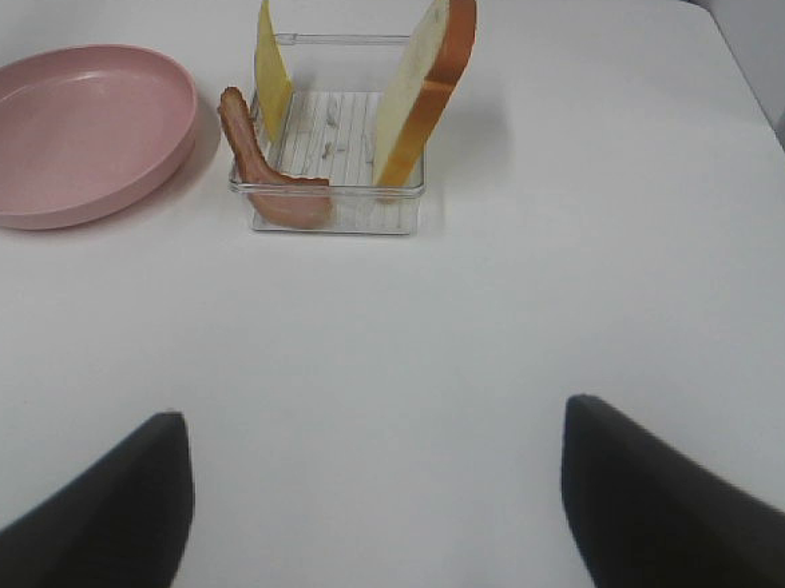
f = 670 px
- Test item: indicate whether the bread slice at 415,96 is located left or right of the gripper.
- Right
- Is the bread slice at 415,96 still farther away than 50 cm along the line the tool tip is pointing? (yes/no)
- No
